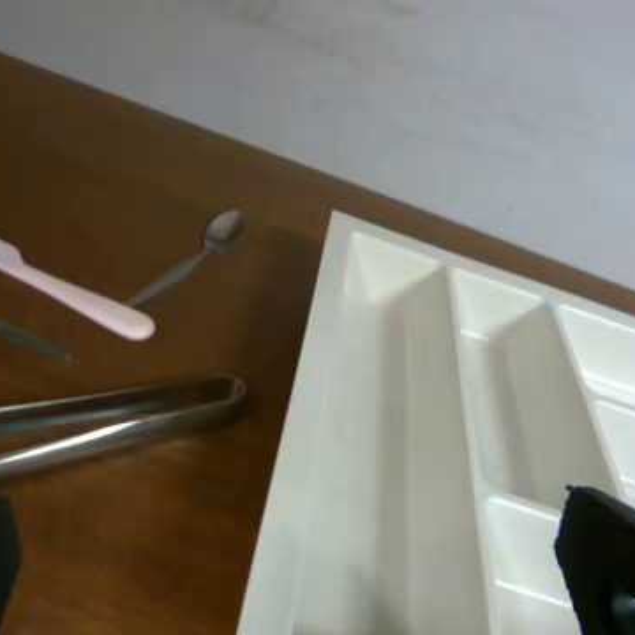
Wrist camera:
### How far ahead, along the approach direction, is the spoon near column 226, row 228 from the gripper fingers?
37.6cm.

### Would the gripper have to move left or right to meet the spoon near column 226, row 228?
Left.

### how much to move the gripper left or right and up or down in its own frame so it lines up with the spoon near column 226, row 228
5.4cm left, then 6.6cm down.

